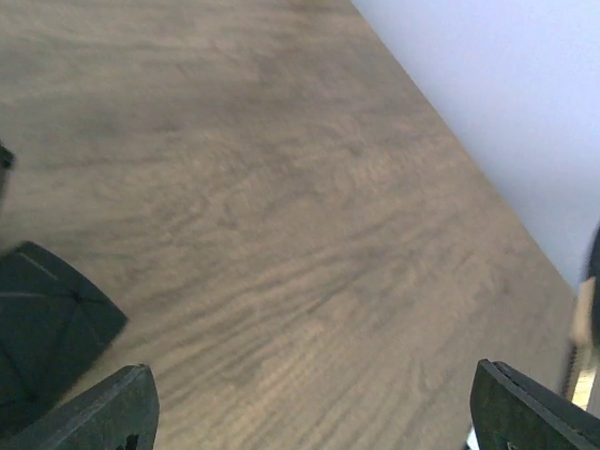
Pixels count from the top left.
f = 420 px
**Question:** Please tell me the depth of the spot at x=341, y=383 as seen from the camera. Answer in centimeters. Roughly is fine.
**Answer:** 26

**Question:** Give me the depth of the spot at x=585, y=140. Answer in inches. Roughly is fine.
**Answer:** 21

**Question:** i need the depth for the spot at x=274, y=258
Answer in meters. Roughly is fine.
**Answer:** 0.28

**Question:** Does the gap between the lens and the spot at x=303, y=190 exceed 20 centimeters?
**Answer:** Yes.

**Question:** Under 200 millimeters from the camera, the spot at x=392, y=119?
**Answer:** No.

